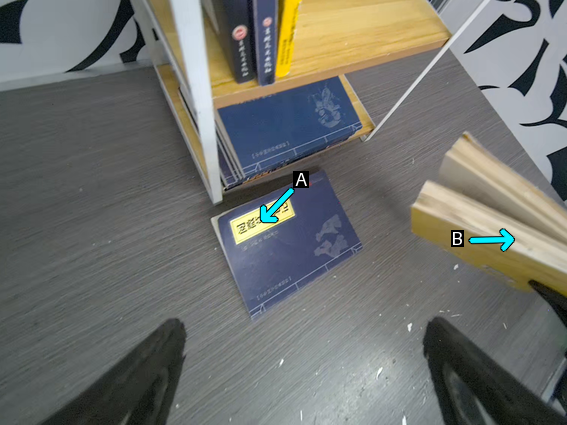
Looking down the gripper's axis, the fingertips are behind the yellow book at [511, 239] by 9 cm.
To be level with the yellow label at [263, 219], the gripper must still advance 23 cm.
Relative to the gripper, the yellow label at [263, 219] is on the left.
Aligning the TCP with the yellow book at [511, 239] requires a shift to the right.
